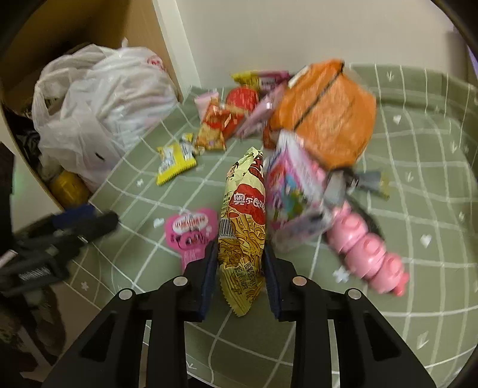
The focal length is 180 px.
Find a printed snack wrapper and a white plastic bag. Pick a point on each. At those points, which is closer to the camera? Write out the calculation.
Printed snack wrapper: pixel (243, 212), depth: about 12.0 cm
White plastic bag: pixel (113, 93), depth: about 21.1 cm
Compare the depths: 12.0 < 21.1
Answer: printed snack wrapper
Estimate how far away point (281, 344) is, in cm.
10.0
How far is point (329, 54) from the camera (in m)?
0.221
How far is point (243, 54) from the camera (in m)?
0.295
